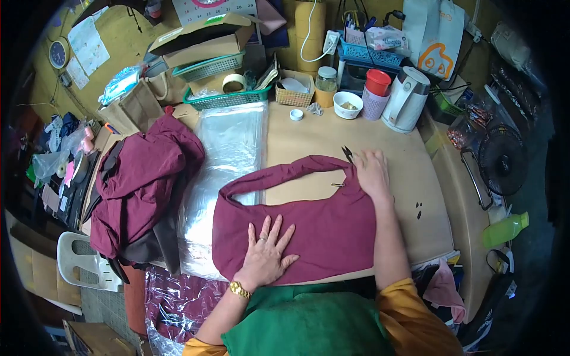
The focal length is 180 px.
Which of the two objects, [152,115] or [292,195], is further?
[152,115]

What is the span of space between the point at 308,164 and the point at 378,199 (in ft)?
0.612

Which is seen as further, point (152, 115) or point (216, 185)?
point (152, 115)

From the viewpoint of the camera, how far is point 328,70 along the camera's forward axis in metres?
0.498

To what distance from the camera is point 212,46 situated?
0.390 metres

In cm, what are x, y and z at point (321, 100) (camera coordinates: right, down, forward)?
(13.6, -27.6, 57.9)

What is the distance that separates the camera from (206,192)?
46.4 centimetres

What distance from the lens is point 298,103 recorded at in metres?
0.584

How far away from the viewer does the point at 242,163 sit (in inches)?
19.50

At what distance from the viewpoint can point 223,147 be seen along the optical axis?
0.526 metres

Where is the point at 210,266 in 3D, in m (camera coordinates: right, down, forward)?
(-0.177, 0.211, 0.390)

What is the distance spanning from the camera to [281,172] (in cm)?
44.5

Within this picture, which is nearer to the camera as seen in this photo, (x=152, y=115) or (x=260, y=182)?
(x=260, y=182)

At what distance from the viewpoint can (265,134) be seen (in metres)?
0.542

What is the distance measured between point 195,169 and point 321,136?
0.387 meters

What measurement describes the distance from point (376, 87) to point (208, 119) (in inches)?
22.31

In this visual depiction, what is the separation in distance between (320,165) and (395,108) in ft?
0.974

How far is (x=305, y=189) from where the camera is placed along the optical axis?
19.69 inches

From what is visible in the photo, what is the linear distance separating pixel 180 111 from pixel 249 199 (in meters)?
0.539

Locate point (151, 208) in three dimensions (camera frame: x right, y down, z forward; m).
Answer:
(-0.282, 0.059, 0.318)

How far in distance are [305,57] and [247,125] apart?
33.0 cm
